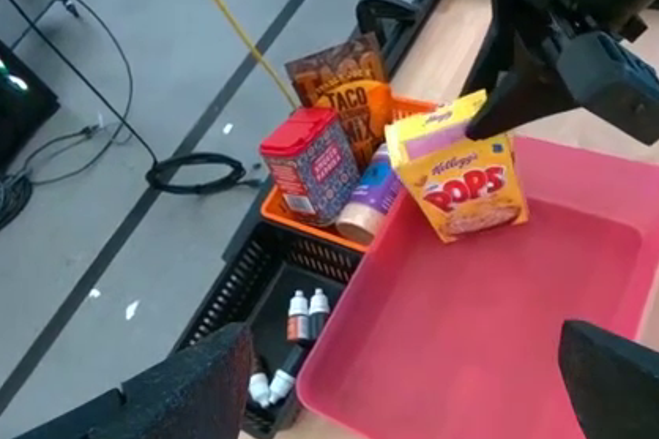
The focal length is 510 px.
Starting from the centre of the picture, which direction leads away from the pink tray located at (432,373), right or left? Left
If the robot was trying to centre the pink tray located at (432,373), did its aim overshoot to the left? Yes
